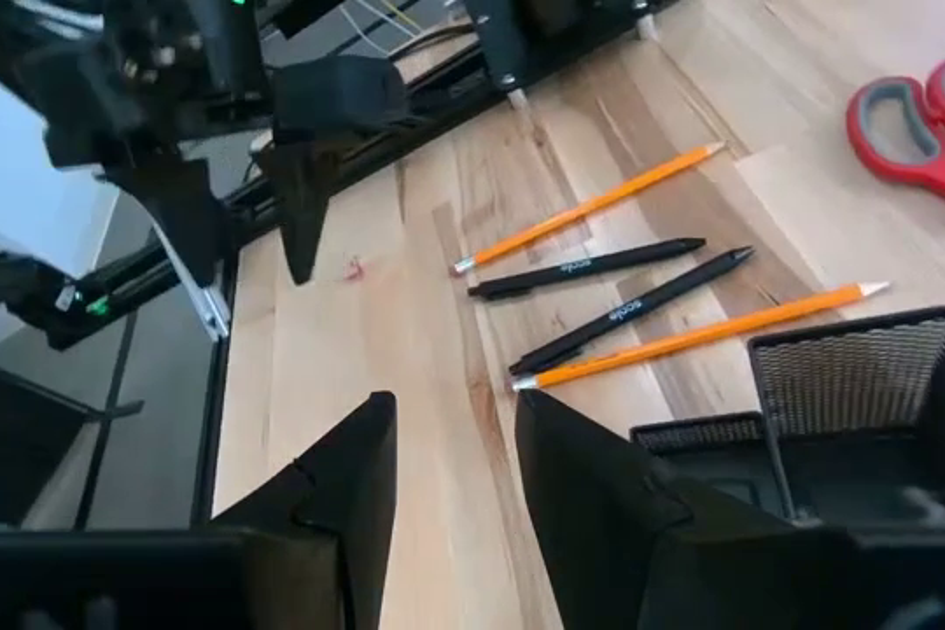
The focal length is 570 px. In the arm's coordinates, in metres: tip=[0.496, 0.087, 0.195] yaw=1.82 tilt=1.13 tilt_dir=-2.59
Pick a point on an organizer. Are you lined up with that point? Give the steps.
Organizer: pixel (840, 457)
Where the gripper would land if lowered straight down: (676, 610)
Error right in the picture ≈ 0.080 m
Error up in the picture ≈ 0.049 m
Picture right, in the arm's axes = (cos(yaw), sin(yaw)) = (cos(1.82), sin(1.82)) = (-0.247, 0.969)
Picture up, in the arm's axes = (-sin(yaw), cos(yaw)) = (-0.969, -0.247)
Move = error right · picture right + error up · picture up = 0.080 · (-0.247, 0.969) + 0.049 · (-0.969, -0.247) = (-0.067, 0.065) m
Target = tip + move = (0.496, 0.087) + (-0.067, 0.065) = (0.429, 0.152) m
Length of the move = √((-0.067)² + 0.065²) = 0.093 m
Lined up (within 0.02 m)? 0.093 ≥ 0.02, so no
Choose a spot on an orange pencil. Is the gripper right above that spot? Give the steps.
Orange pencil: pixel (828, 300)
Where the gripper would land if lowered straight down: (676, 610)
Error right in the picture ≈ 0.104 m
Error up in the picture ≈ 0.121 m
Picture right, in the arm's axes = (cos(yaw), sin(yaw)) = (cos(1.82), sin(1.82)) = (-0.247, 0.969)
Picture up, in the arm's axes = (-sin(yaw), cos(yaw)) = (-0.969, -0.247)
Move = error right · picture right + error up · picture up = 0.104 · (-0.247, 0.969) + 0.121 · (-0.969, -0.247) = (-0.143, 0.071) m
Target = tip + move = (0.496, 0.087) + (-0.143, 0.071) = (0.353, 0.158) m
Length of the move = √((-0.143)² + 0.071²) = 0.160 m
Lined up (within 0.02 m)? 0.160 ≥ 0.02, so no
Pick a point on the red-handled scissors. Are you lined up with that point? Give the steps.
Red-handled scissors: pixel (930, 102)
Where the gripper would land if lowered straight down: (676, 610)
Error right in the picture ≈ 0.182 m
Error up in the picture ≈ 0.207 m
Picture right, in the arm's axes = (cos(yaw), sin(yaw)) = (cos(1.82), sin(1.82)) = (-0.247, 0.969)
Picture up, in the arm's axes = (-sin(yaw), cos(yaw)) = (-0.969, -0.247)
Move = error right · picture right + error up · picture up = 0.182 · (-0.247, 0.969) + 0.207 · (-0.969, -0.247) = (-0.246, 0.125) m
Target = tip + move = (0.496, 0.087) + (-0.246, 0.125) = (0.250, 0.212) m
Length of the move = √((-0.246)² + 0.125²) = 0.276 m
Lined up (within 0.02 m)? 0.276 ≥ 0.02, so no
